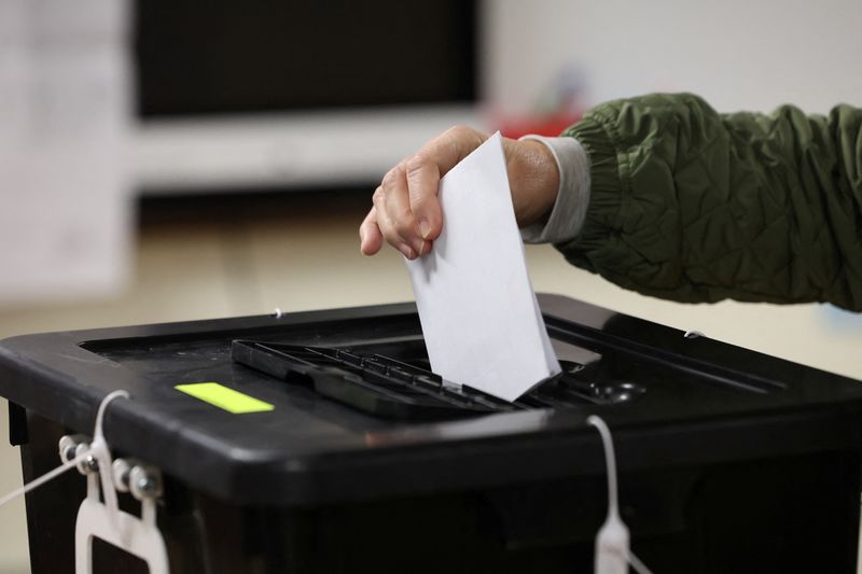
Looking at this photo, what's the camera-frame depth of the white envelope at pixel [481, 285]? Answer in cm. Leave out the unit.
137.3
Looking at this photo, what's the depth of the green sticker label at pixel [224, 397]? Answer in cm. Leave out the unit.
127.7
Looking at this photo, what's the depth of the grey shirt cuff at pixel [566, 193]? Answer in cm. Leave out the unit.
157.3
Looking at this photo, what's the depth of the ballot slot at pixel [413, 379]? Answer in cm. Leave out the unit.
138.5
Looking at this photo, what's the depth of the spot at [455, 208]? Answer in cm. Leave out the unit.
140.2
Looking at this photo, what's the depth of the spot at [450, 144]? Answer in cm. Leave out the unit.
150.2
